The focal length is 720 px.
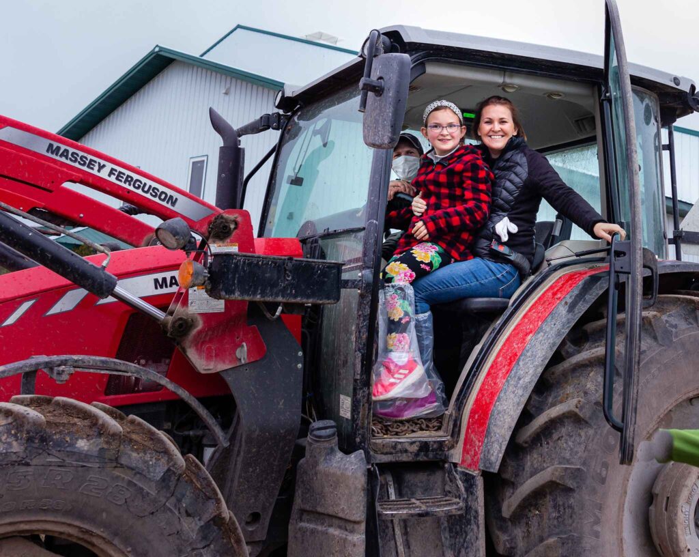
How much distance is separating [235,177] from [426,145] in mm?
1080

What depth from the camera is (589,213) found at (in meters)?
2.95

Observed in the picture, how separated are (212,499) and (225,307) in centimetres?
68

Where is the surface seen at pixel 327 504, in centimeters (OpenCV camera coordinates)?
(-7, 78, 249)

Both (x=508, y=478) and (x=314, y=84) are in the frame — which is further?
(x=314, y=84)

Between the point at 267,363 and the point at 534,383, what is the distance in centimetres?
99

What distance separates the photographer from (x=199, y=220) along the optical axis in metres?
3.02

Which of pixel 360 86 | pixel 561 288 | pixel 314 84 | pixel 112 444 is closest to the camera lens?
pixel 112 444

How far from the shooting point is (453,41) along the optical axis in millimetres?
2875

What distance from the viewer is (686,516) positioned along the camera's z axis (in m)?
2.63

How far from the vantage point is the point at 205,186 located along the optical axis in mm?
15305

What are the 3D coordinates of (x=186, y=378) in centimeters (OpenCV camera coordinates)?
(-62, 38, 271)

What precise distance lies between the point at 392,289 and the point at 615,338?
84 centimetres

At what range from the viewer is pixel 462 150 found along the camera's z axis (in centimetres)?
314

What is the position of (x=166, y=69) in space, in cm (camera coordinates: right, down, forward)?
(-445, -510, 1748)

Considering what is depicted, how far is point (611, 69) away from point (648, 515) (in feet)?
5.63

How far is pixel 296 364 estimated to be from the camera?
2.63m

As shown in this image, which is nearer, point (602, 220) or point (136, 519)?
point (136, 519)

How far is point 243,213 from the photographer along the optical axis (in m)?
2.59

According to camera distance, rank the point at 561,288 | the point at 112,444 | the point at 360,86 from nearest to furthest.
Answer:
1. the point at 112,444
2. the point at 360,86
3. the point at 561,288

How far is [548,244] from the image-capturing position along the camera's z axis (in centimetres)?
402

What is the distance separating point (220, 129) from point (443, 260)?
1.22 meters

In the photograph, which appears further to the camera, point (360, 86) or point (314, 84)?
point (314, 84)
